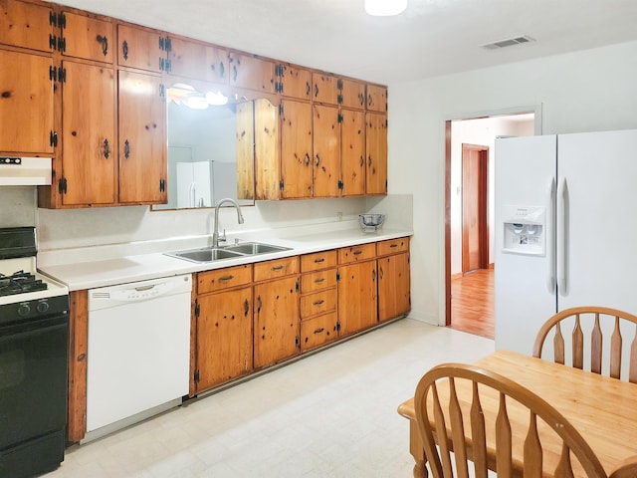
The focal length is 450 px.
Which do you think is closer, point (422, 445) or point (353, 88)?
point (422, 445)

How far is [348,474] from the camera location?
2.24 meters

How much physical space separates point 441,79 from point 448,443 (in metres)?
3.85

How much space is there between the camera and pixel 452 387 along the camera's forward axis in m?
1.19

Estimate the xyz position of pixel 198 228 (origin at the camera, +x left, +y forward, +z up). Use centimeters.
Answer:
(96, 364, 8)

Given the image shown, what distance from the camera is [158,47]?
119 inches

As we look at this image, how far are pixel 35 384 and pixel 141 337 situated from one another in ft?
1.87

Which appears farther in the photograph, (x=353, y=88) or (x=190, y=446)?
(x=353, y=88)

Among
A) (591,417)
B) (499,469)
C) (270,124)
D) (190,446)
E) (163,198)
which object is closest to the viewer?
(499,469)

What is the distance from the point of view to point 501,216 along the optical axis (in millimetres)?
3240

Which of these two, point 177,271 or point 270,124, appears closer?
point 177,271

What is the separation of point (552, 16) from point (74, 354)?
3389 mm

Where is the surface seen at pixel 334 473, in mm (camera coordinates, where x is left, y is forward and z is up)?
(-81, 2248, -1158)

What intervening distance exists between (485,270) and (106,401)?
6.23 meters

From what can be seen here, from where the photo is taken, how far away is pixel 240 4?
8.48 ft

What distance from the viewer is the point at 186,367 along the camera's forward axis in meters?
2.86

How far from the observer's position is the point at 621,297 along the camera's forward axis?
280 centimetres

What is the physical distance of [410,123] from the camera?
4.65 m

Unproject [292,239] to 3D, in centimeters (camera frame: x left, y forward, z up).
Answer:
(24, 422, 0)

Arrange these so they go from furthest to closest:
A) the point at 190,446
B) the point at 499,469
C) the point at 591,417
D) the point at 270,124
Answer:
the point at 270,124 > the point at 190,446 > the point at 591,417 > the point at 499,469

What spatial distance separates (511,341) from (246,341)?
188 centimetres

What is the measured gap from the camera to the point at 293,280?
11.6ft

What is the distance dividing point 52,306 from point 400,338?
292 cm
